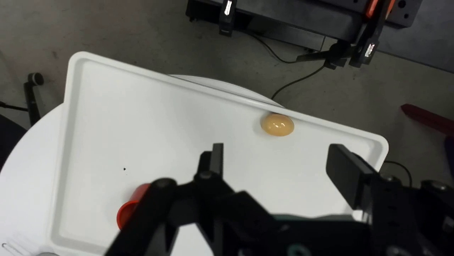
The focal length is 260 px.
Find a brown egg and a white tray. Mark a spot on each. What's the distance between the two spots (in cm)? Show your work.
Brown egg: at (278, 125), depth ≈ 52.0 cm
White tray: at (145, 118), depth ≈ 56.0 cm
Difference across the image ≈ 27.7 cm
Depth difference = 56.0 − 52.0 = 4.0 cm
Total distance = √(difference across the image² + depth difference²) = √(27.7² + 4.0²) = 28.0 cm
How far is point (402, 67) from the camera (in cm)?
130.4
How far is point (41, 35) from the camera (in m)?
1.320
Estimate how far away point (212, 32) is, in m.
1.296
